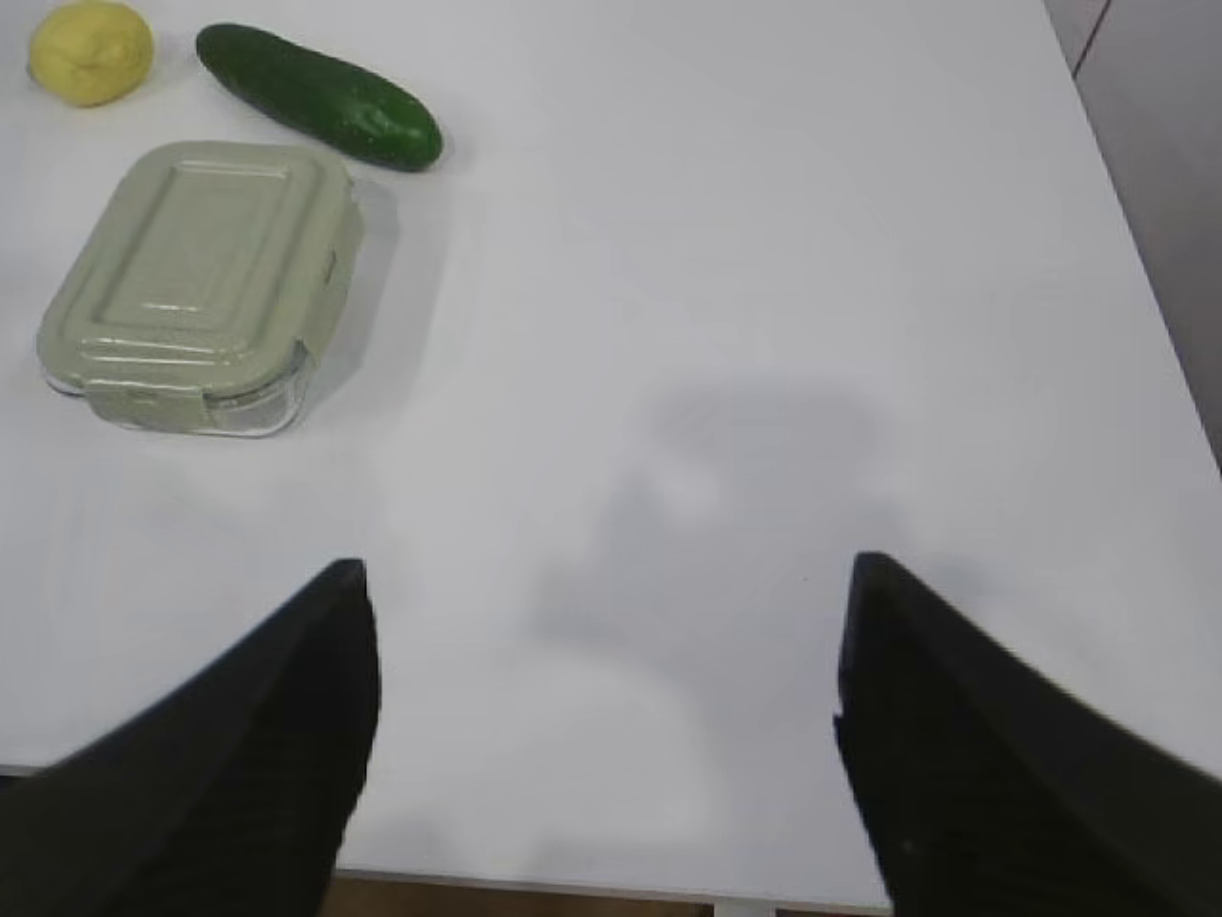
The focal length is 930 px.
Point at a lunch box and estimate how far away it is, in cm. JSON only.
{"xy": [203, 285], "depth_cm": 38.2}
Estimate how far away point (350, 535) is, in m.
0.39
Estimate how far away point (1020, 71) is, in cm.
57.8
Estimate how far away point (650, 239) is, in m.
0.49
